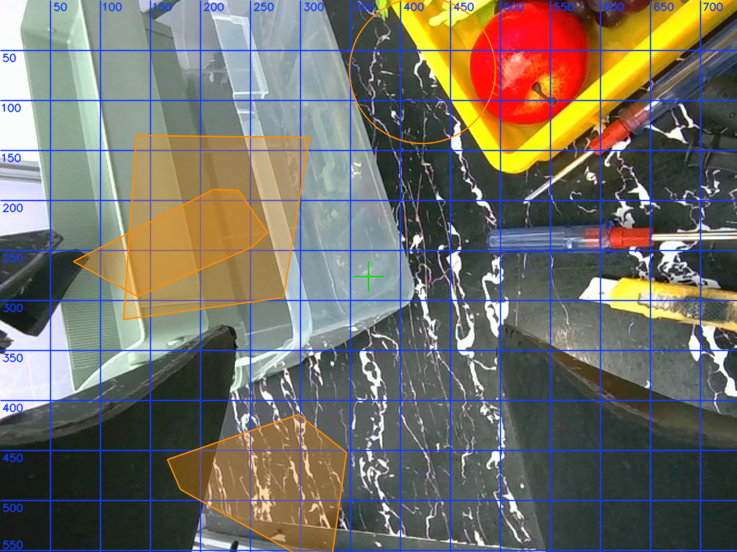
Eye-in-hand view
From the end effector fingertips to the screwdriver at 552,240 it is 23 centimetres.
